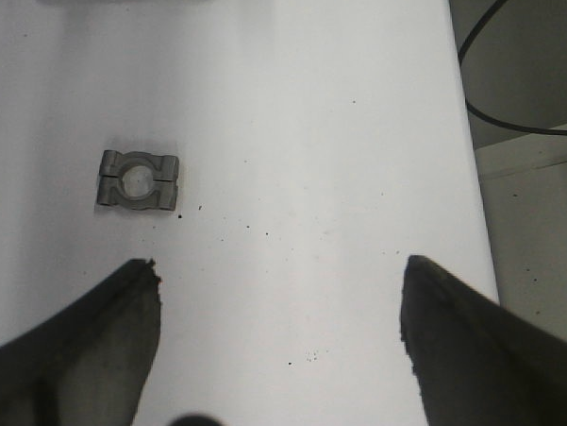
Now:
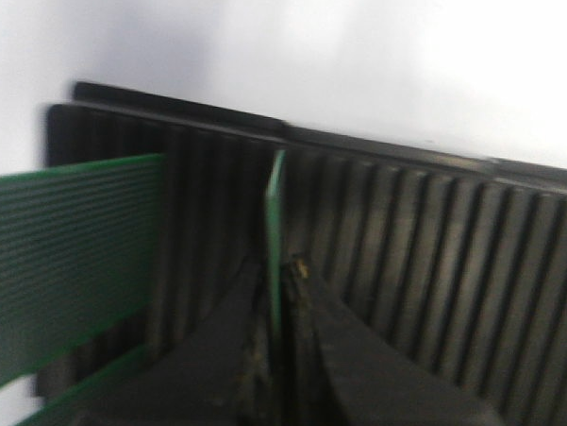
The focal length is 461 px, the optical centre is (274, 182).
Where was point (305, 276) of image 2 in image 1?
on the gripper
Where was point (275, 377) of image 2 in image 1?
on the gripper
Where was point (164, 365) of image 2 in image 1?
on the gripper
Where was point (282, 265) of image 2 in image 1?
on the gripper
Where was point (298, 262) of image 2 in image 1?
on the gripper
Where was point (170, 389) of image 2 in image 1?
on the gripper
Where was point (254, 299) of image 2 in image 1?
on the gripper
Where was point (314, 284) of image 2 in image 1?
on the gripper
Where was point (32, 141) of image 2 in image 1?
out of view
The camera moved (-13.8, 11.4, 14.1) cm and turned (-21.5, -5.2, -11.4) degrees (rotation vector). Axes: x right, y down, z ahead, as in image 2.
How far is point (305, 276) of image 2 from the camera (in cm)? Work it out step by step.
Match in image 1: it moves with the camera, so can't triangulate
Estimated depth ≈ 10.7 cm
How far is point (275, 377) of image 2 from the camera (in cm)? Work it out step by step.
Match in image 1: it moves with the camera, so can't triangulate
Estimated depth ≈ 8.6 cm
